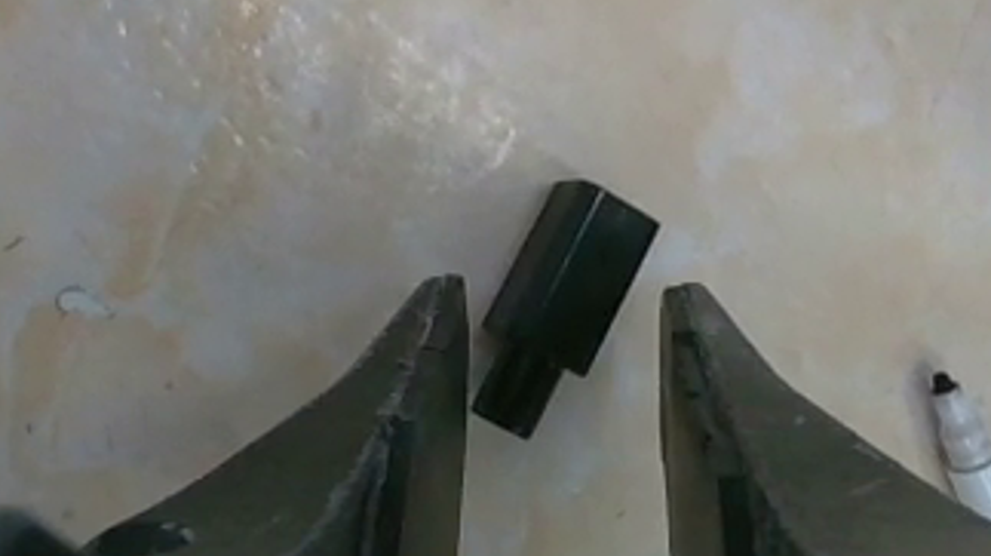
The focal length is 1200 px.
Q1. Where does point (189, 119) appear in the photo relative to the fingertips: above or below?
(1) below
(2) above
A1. 2

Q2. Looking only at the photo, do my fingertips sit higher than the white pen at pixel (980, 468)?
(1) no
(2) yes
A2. 2

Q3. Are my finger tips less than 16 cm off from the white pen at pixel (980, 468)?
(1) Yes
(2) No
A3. 1

